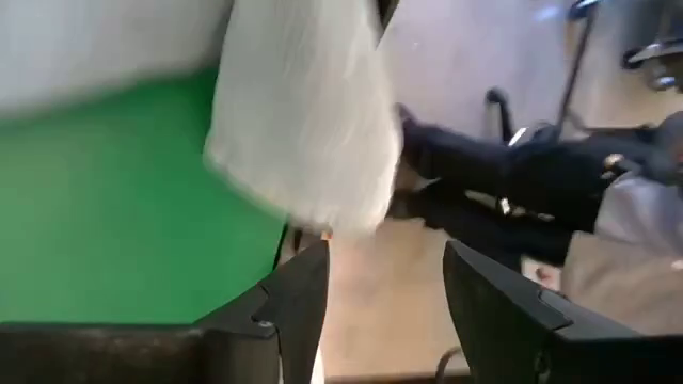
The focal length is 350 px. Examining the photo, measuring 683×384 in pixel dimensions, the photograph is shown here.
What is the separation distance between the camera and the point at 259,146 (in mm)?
208

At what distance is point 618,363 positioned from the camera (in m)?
0.042

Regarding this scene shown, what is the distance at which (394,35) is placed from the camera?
49.20 inches

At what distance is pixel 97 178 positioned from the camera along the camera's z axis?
0.610 feet

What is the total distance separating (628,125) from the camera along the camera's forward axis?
7.168 feet

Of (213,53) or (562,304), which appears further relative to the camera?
(213,53)

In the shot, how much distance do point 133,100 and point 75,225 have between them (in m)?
0.075

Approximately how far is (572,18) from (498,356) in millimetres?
2228

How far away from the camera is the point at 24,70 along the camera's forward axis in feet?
0.536

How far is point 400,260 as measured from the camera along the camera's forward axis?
1.402 metres

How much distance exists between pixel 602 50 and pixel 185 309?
246.5cm

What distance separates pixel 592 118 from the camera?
197.6 centimetres

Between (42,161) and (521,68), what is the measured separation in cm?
183.5

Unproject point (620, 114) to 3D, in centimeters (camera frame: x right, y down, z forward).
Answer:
(171.3, -50.4, 212.0)

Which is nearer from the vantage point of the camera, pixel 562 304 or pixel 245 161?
pixel 562 304

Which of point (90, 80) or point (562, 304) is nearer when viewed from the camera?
point (562, 304)

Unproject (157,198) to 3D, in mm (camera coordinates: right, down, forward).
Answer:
(-111, 2, 203)

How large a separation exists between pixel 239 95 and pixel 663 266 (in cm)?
78.1

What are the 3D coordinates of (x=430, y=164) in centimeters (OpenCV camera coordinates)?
(28.1, -10.1, 112.9)

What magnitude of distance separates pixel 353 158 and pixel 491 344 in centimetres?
14.2

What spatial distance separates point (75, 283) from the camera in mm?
189
